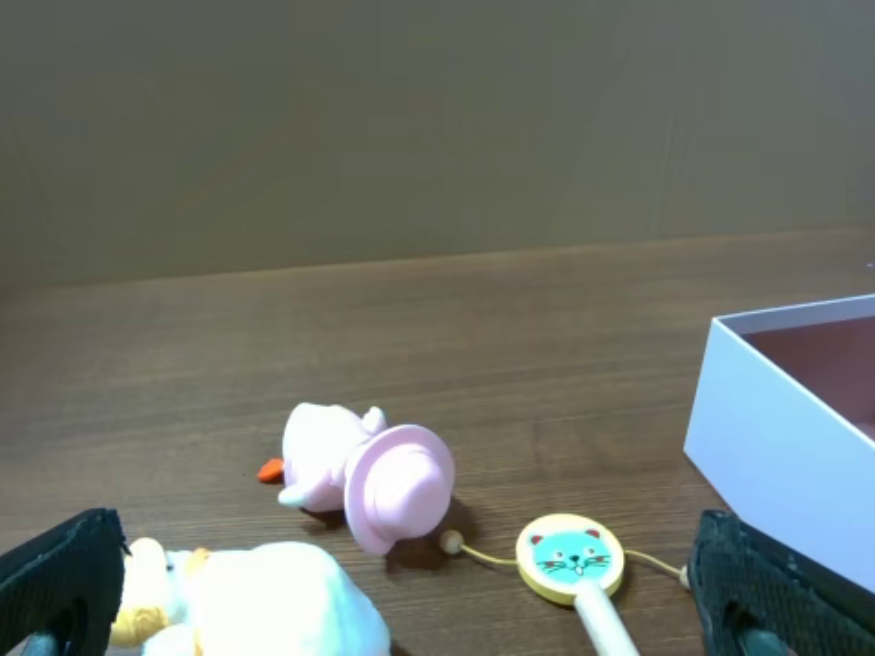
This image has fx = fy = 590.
1. The plush seen at [268, 600]: how far above or below the gripper axis, as the wrist camera sees it? Roughly is fine. Reply in plain English.
Go 107 mm down.
2. What's the forward offset of the plush seen at [268, 600] from the fingertips along the tool axis? Roughly is fine. Reply in plain English.
75 mm forward.
3. What distance is the pink hatted toy from the robot's fingertips? Roughly is fine. Reply in plain English.
189 mm, roughly.
